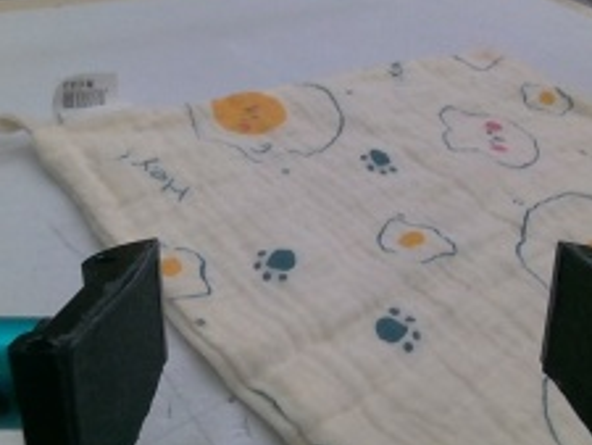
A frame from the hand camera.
I'm trying to figure out if point (430, 393) or point (385, 64) is closer to the camera. Which?
Point (430, 393)
I want the one farther from the camera, point (438, 261) or point (290, 93).
Point (290, 93)
How far is point (135, 80) from where the picture was taken?
29.3 cm
Point (119, 38) vs point (309, 177): how much deeper into the scene is the first?
8.3 cm
